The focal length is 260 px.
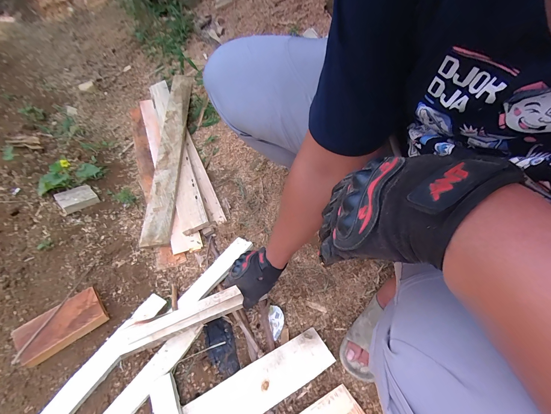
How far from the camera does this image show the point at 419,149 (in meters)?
0.30

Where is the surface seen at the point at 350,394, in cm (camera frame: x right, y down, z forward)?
(15.6, 38.8, 53.2)

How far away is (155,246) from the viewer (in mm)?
784

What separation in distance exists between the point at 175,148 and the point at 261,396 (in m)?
0.86

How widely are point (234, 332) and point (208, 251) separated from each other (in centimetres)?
25.7

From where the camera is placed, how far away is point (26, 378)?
0.55 meters

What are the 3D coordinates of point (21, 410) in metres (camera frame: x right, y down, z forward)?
(-0.516, 0.414, 0.524)

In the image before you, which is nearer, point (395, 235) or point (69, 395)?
point (395, 235)

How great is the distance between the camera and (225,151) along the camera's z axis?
3.288ft

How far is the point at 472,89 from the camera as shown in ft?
0.65

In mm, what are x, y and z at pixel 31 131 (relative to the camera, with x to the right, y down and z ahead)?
(-1078, -334, 1136)

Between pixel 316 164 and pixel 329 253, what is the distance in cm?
16.8

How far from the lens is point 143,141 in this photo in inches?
45.61

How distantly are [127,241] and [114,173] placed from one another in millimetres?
377

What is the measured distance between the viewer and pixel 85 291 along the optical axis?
25.37 inches

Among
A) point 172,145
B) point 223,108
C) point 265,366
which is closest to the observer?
point 223,108

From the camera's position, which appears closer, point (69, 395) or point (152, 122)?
point (69, 395)

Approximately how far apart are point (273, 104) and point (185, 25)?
1.40m

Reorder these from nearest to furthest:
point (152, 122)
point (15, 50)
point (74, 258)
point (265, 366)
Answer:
point (265, 366)
point (74, 258)
point (152, 122)
point (15, 50)

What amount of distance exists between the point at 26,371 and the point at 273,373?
53.9 centimetres

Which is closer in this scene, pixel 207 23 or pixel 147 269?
pixel 147 269

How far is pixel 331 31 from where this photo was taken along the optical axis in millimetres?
276

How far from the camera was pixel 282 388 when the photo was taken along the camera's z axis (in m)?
0.54
